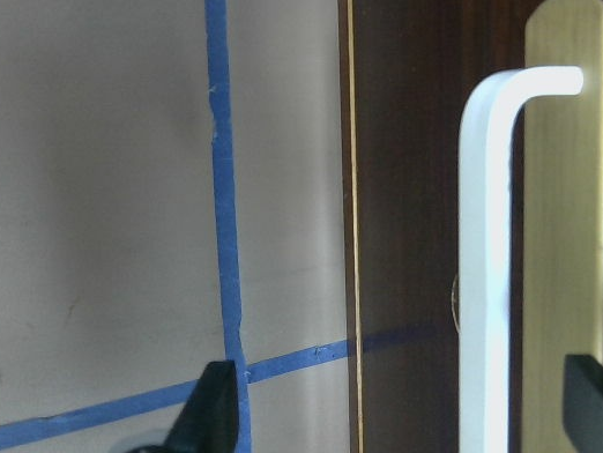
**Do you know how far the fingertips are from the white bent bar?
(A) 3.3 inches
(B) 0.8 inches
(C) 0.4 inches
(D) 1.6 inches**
A

